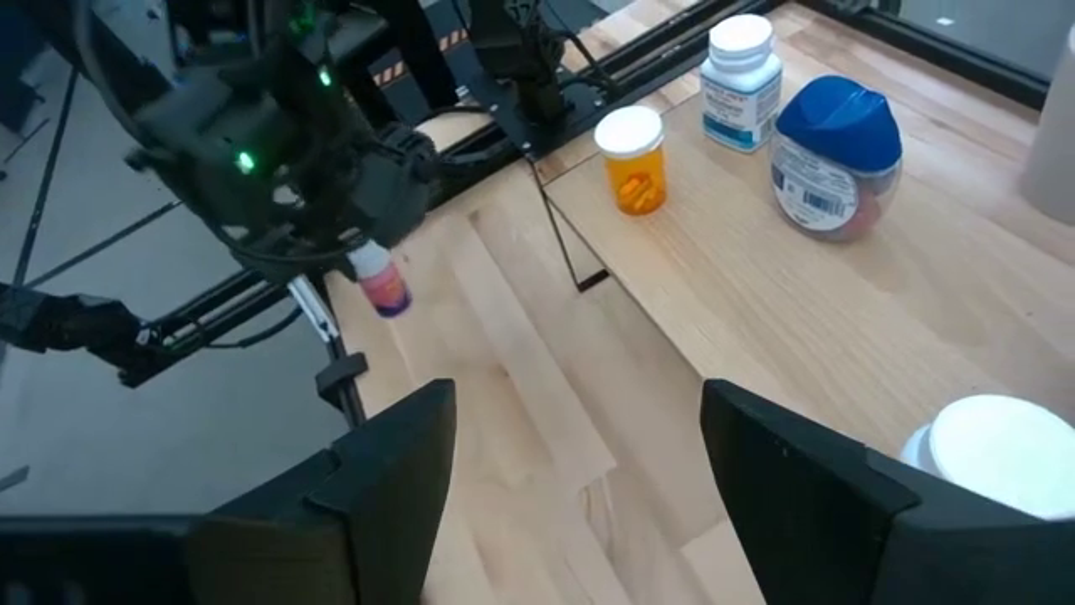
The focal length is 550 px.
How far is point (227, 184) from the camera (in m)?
0.30
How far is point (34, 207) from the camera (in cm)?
300.8
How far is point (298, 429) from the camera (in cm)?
162.2
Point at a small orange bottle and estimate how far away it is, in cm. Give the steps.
Location: (629, 135)
Endpoints: (627, 106), (633, 214)
Size in pixels = √((633 - 627)² + (214 - 106)²) = 108 px
Physical size ≈ 7.5 cm
Depth = focal length × physical size / size in pixels = 550 × 7.5 / 108 = 38.2 cm
